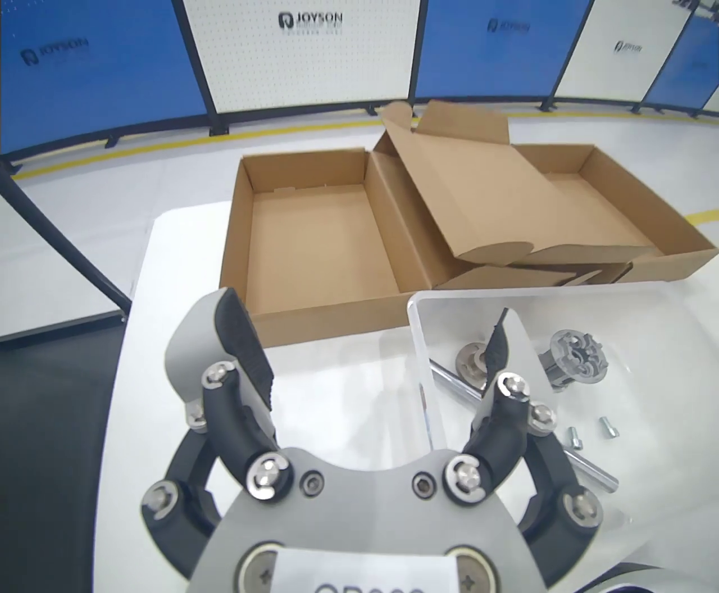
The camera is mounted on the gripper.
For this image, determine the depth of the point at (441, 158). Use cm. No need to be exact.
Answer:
From where the picture was taken, the point at (441, 158) is about 40 cm away.
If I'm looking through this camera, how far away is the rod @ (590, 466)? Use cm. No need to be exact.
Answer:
In camera coordinates, the rod @ (590, 466) has a depth of 25 cm.
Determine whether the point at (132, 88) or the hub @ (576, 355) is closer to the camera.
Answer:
Looking at the point at (132, 88) and the hub @ (576, 355), what sits nearer the lens is the hub @ (576, 355).
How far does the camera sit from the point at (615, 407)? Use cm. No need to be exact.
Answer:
The camera sees the point at (615, 407) at a depth of 29 cm.
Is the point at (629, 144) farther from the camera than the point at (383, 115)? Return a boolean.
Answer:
True
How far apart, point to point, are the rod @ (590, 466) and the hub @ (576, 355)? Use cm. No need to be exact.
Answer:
The estimated distance from the hub @ (576, 355) to the rod @ (590, 466) is 11 cm.
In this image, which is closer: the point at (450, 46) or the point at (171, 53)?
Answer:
Of the point at (450, 46) and the point at (171, 53), the one in front from the camera's view is the point at (171, 53).
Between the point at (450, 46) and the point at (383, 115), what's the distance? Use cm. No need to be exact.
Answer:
The straight-line distance between the point at (450, 46) and the point at (383, 115) is 190 cm.
